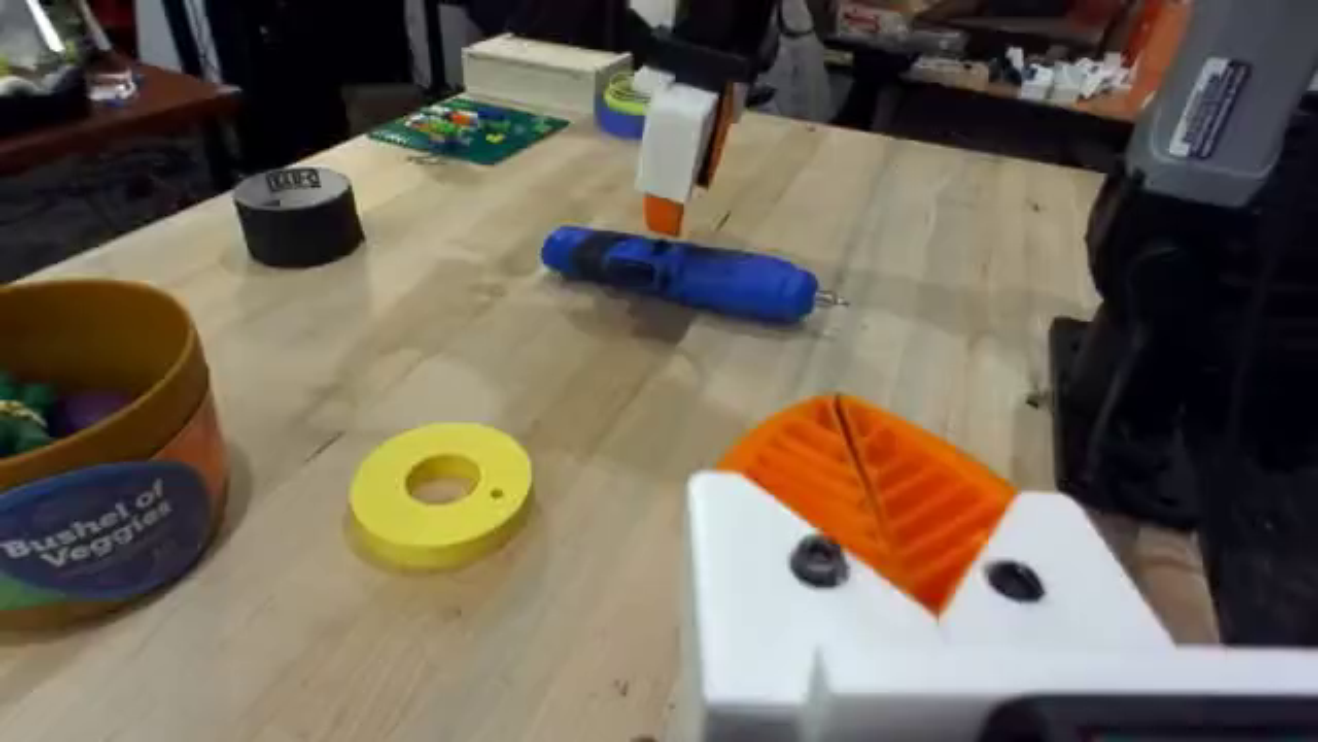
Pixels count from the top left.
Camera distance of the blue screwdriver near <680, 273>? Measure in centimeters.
Roughly 53.2 centimeters.
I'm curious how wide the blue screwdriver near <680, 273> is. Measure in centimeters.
Roughly 4.6 centimeters.
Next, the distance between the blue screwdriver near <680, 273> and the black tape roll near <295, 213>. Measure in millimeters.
Roughly 288 millimeters.
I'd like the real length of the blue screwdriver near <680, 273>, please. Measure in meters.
Roughly 0.230 meters.
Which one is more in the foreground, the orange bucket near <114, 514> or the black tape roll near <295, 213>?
The orange bucket.
